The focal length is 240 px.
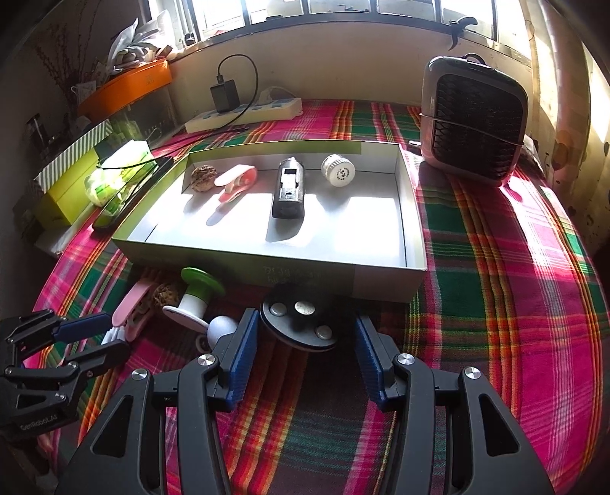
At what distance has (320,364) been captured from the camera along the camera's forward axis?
0.119 metres

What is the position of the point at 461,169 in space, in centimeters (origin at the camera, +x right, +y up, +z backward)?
(16.8, 9.1, -19.6)

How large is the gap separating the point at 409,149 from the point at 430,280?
195mm

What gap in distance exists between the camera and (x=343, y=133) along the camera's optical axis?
0.305 metres

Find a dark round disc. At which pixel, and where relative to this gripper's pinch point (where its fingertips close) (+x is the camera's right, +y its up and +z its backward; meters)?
[300, 324], offset (-0.002, 0.003, 0.018)

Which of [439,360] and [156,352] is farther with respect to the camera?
[156,352]

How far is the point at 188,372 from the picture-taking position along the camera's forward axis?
69mm

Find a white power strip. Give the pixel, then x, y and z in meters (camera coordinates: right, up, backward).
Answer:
(274, 112), at (-0.051, 0.256, -0.362)

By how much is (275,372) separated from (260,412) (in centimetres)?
2.5

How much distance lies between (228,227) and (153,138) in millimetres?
492

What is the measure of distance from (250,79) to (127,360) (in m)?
0.581

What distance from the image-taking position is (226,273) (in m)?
0.147

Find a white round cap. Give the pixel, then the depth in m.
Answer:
(337,170), 0.196 m

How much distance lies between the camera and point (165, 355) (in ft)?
0.422

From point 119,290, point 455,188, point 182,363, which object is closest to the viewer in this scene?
point 182,363

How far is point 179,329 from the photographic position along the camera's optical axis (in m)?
0.141

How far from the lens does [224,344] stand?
89 millimetres

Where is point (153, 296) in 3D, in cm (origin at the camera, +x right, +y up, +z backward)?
(-10.0, -2.7, -13.3)

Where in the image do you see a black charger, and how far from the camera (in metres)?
(225,95), 0.372 metres

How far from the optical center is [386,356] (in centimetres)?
7.9

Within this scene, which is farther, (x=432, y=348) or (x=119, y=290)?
(x=119, y=290)

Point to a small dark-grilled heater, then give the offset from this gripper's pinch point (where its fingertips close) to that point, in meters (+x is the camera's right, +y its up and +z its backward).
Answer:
(473, 118), offset (0.161, 0.167, -0.021)
